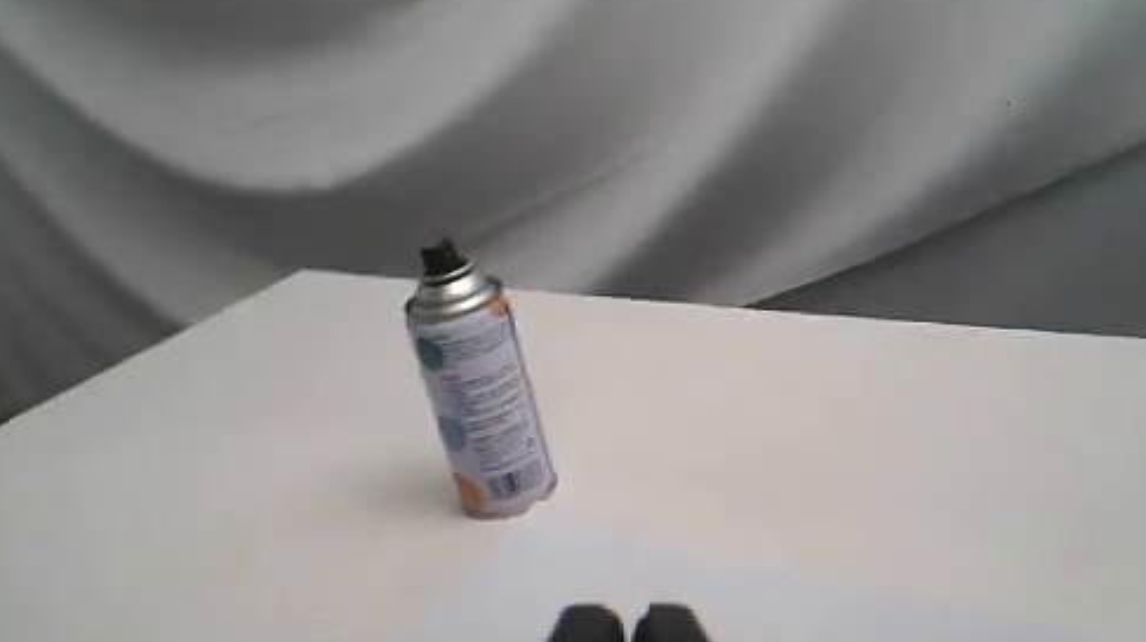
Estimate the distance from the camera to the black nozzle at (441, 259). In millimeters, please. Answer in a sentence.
I'd estimate 640 mm.
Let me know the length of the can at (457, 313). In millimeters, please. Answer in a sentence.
That's around 160 mm.
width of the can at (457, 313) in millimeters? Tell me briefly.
Around 56 mm across.
